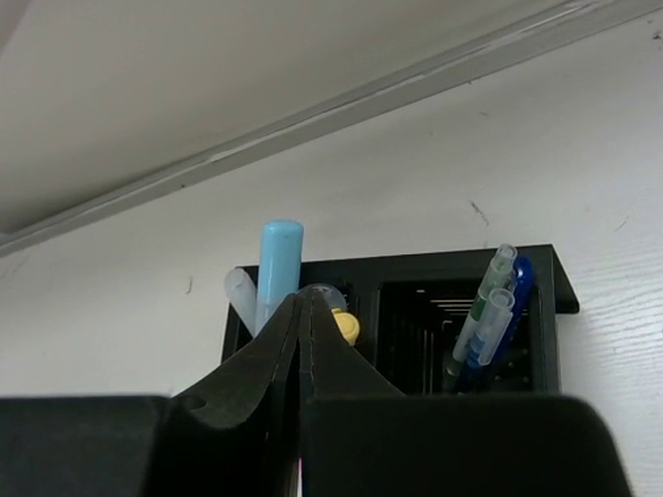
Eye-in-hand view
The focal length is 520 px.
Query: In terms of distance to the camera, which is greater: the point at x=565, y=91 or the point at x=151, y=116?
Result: the point at x=151, y=116
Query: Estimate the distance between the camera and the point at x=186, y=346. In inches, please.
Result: 19.8 inches
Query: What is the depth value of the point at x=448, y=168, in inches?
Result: 16.5 inches
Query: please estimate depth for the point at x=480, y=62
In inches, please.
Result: 17.2 inches
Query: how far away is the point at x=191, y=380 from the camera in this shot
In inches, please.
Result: 19.1 inches
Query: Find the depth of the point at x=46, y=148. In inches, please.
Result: 22.4 inches
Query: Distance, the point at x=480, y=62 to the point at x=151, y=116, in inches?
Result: 12.7 inches
